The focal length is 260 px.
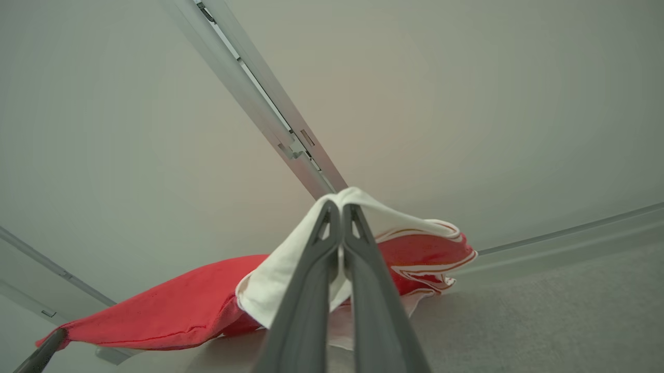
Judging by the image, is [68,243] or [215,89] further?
[68,243]

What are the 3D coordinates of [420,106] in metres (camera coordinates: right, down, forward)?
(0.137, -0.123, 0.395)

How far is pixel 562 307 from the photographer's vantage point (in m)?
0.20

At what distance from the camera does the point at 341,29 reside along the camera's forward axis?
342 millimetres

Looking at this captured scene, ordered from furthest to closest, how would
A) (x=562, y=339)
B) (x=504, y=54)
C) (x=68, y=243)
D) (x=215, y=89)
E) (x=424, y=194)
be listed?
(x=68, y=243) → (x=424, y=194) → (x=215, y=89) → (x=504, y=54) → (x=562, y=339)

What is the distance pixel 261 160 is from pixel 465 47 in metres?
0.37

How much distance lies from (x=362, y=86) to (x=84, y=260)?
101.0 cm

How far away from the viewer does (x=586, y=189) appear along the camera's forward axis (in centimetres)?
43.2

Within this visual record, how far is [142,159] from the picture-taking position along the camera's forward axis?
52.1cm

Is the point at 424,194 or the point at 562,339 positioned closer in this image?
the point at 562,339

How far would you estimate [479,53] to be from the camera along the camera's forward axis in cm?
34.0

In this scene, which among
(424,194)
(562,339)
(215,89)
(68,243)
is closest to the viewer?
(562,339)

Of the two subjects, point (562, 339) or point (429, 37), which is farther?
point (429, 37)

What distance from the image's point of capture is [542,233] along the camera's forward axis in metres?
0.50

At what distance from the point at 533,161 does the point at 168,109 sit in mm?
627

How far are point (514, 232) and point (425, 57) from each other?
395 millimetres

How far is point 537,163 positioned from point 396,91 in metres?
0.27

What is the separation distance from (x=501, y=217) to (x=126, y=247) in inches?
37.62

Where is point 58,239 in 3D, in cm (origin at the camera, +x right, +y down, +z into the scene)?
(-82.2, 15.9, 73.6)

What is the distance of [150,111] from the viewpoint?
0.45 m

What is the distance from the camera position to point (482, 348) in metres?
0.20

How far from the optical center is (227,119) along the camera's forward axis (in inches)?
17.48

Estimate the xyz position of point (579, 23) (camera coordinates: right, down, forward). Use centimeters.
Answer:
(30.7, -20.4, 30.1)
